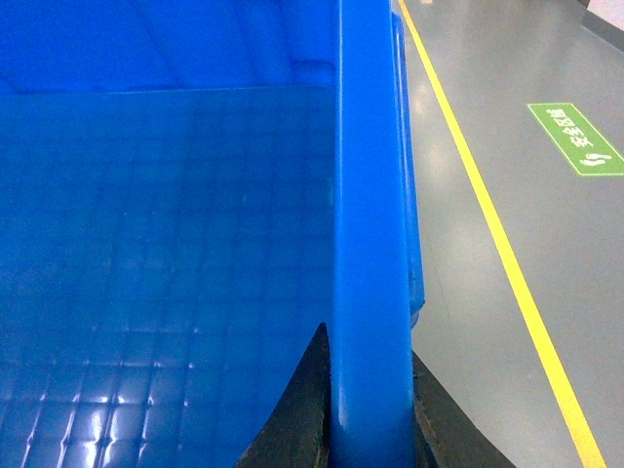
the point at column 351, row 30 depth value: 0.104 m
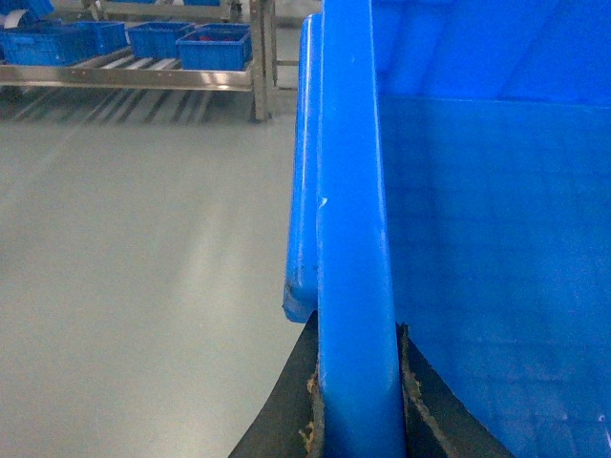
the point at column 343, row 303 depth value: 0.078 m
